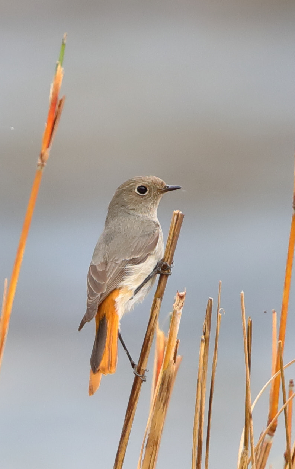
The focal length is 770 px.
The length of the bird at <124, 268> is what? A rough figure will do.
=> 15 cm
How wide must the gripper open to fit around the bird at <124, 268>? A rough figure will do.
=> 5 cm
Tell me the distance from the viewpoint to the bird at <124, 268>. A rough figure will do.
=> 50 cm
